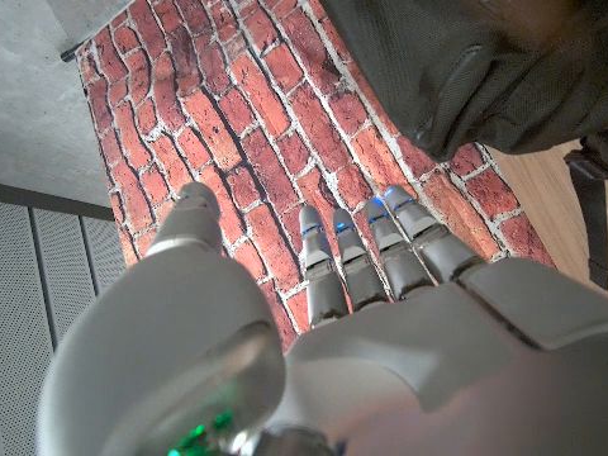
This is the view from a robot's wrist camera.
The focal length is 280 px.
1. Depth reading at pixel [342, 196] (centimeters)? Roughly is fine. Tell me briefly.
Approximately 57 centimeters.
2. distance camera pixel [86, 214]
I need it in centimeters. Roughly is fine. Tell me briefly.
Pixel [86, 214] sits about 151 centimeters away.
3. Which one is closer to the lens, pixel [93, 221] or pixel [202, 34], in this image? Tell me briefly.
Pixel [202, 34] sits closer.
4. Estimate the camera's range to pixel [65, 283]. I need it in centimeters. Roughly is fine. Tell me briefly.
Approximately 129 centimeters.
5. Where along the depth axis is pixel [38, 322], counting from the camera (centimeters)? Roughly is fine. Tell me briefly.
Close to 116 centimeters.
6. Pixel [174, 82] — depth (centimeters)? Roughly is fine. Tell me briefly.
I'd say 74 centimeters.
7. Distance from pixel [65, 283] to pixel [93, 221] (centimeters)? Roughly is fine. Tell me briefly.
~35 centimeters
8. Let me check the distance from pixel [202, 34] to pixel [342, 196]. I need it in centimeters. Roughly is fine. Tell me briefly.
About 57 centimeters.
